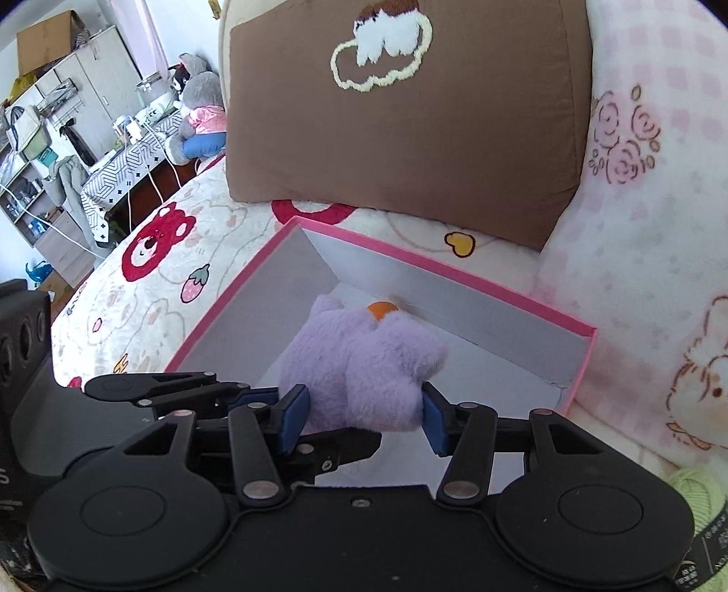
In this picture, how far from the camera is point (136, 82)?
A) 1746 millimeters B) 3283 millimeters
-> A
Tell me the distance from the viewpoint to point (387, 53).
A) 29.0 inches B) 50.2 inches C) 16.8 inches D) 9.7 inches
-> D
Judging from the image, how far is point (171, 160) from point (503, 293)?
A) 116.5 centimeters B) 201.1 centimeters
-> A
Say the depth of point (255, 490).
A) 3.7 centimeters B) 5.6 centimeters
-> B
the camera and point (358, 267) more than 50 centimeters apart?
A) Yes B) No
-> B
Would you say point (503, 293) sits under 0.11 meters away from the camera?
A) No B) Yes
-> A
